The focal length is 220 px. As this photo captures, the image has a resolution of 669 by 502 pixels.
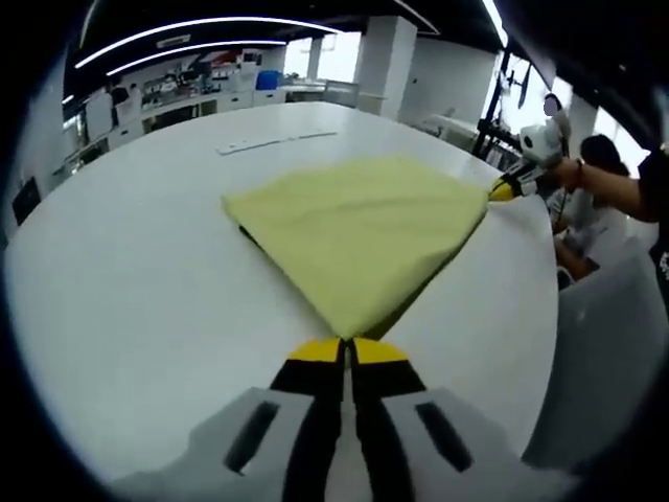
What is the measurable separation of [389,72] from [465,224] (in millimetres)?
4473

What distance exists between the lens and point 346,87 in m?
2.25

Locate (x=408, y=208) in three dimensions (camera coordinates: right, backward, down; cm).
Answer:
(7.9, -26.5, -4.9)

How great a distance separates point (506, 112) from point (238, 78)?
2.33 meters

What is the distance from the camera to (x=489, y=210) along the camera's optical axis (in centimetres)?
33.3

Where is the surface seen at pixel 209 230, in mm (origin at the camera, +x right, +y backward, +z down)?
(-142, -201, -18)

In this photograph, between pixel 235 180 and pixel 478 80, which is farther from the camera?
pixel 478 80

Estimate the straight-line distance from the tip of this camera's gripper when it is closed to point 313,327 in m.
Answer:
0.03

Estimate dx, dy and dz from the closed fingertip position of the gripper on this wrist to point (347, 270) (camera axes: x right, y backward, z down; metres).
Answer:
(0.005, -0.046, -0.033)

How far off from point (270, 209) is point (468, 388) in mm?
251

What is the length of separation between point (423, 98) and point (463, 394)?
5.48 metres

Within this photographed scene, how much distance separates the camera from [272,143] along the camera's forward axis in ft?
1.35

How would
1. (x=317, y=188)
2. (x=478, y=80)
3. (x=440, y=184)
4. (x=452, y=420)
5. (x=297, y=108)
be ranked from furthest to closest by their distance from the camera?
(x=478, y=80) > (x=297, y=108) > (x=440, y=184) > (x=317, y=188) > (x=452, y=420)

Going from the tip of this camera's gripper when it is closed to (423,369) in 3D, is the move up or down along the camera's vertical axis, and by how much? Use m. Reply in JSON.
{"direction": "down", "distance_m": 0.035}

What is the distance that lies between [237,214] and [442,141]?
78.3 cm

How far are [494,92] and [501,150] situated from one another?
1091 mm

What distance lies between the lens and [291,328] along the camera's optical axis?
14.4 cm

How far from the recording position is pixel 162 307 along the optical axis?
0.13 metres

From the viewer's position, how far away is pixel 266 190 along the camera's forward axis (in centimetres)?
25.8

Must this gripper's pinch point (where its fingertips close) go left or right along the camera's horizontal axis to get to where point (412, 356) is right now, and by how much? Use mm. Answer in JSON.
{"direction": "right", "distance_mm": 51}

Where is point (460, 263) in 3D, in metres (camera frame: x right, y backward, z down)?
(0.126, -0.218, 0.016)

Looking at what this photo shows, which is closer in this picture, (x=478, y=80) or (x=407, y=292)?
(x=407, y=292)

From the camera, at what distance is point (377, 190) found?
0.952ft

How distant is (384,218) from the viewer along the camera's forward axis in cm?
23.7

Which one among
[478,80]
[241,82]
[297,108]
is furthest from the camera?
[478,80]

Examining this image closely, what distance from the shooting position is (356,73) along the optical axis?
4204mm
